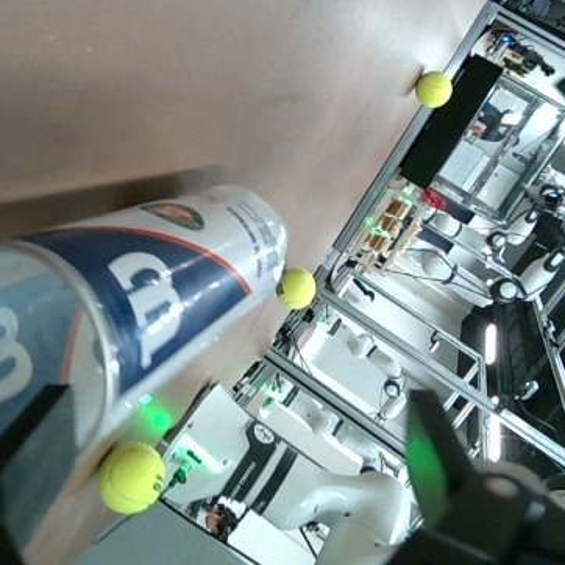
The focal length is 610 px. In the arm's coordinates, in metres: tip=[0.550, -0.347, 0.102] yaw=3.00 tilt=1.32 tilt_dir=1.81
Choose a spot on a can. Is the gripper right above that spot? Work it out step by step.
Can: pixel (103, 305)
Spot straight below the gripper: (62, 294)
Gap right in the image ≈ 0.004 m
Gap up in the image ≈ -0.007 m
Image right, in the arm's axes = (cos(yaw), sin(yaw)) = (cos(3.00), sin(3.00)) = (-0.990, 0.141)
Image up, in the arm's axes = (-sin(yaw), cos(yaw)) = (-0.141, -0.990)
Move = gap right * image right + gap up * image up = 0.004 * (-0.990, 0.141) + (-0.007) * (-0.141, -0.990) = (-0.003, 0.007) m
Target = tip + move = (0.550, -0.347) + (-0.003, 0.007) = (0.547, -0.340) m
Distance to move = sqrt((-0.003)^2 + 0.007^2) = 0.008 m
Lined up (within 0.02 m)? 0.008 < 0.02, so yes
